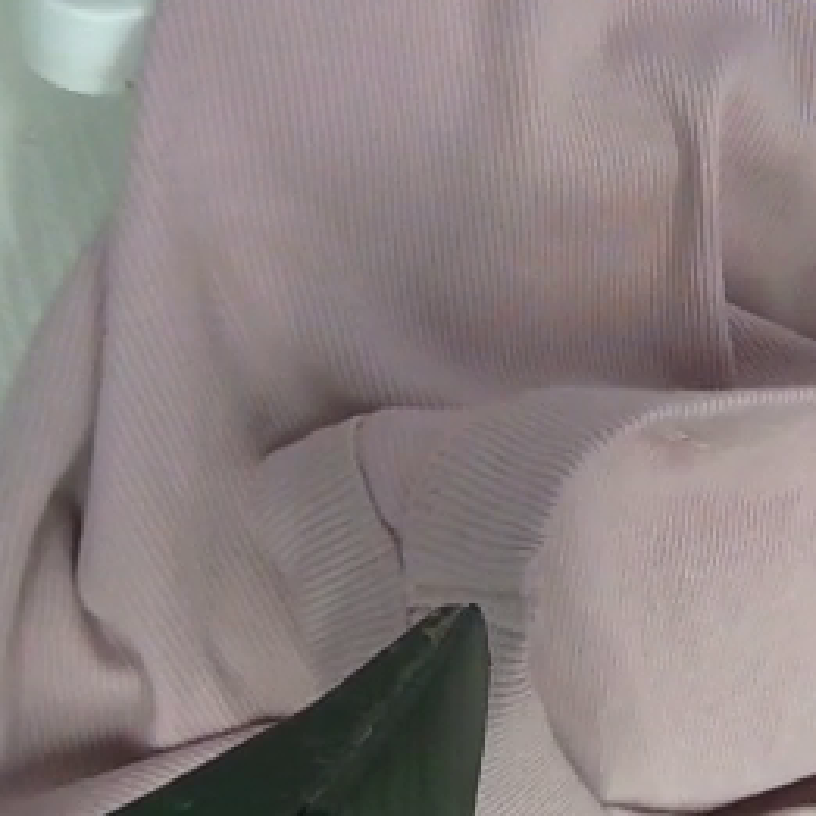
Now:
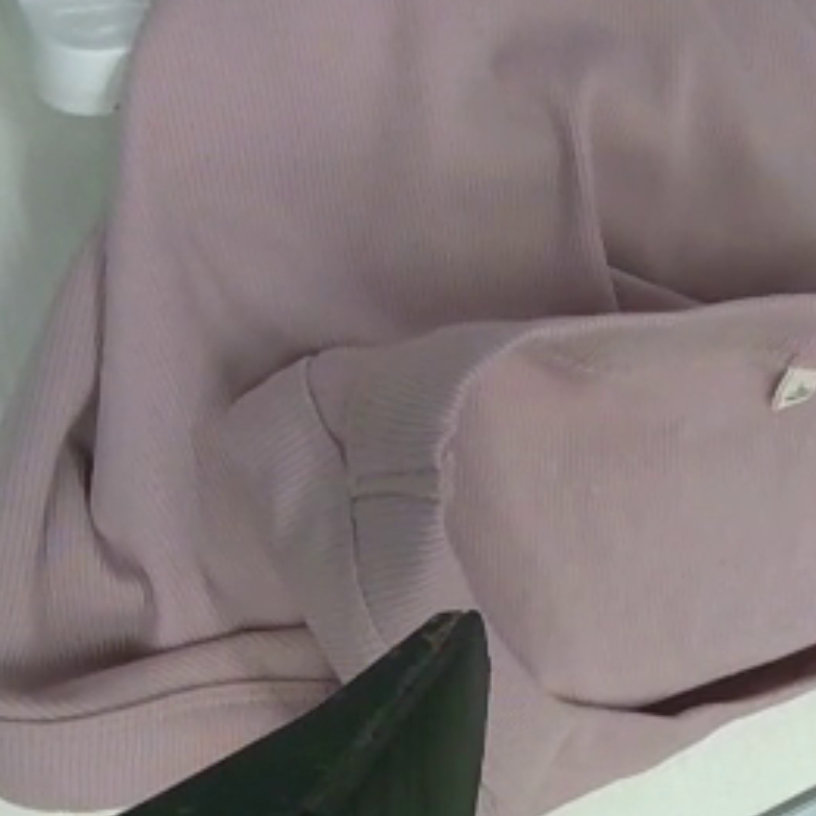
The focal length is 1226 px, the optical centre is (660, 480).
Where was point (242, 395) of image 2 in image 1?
[272, 453]
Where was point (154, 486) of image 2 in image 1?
[158, 562]
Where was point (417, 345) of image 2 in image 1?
[497, 416]
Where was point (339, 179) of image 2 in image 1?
[406, 188]
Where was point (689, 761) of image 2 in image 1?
out of view
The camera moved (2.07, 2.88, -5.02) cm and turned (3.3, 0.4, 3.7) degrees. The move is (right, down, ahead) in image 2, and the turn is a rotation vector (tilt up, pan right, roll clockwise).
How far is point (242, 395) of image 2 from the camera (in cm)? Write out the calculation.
In image 1: (272, 453)
Lens distortion: small
Corrected for the turn = (272, 453) rotated by (-3.3, -0.4, -3.7) degrees = (264, 549)
Parallax in y = 549 - 395 = 154 px
Pixels from centre = 549 - 480 = 69 px
Depth = (focal length * move down - pixels from centre * move ahead) / parallax = (1226 * 2.88 - 69 * (-5.02)) / 154 = (3530.88 - (-346.38)) / 154 = 3877.26 / 154 = 25.2 cm
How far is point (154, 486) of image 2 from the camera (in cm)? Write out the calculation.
In image 1: (158, 562)
Lens distortion: small
Corrected for the turn = (158, 562) rotated by (-3.3, -0.4, -3.7) degrees = (153, 666)
Parallax in y = 666 - 486 = 180 px
Pixels from centre = 666 - 480 = 186 px
Depth = (focal length * move down - pixels from centre * move ahead) / parallax = (1226 * 2.88 - 186 * (-5.02)) / 180 = (3530.88 - (-933.72)) / 180 = 4464.6 / 180 = 24.8 cm
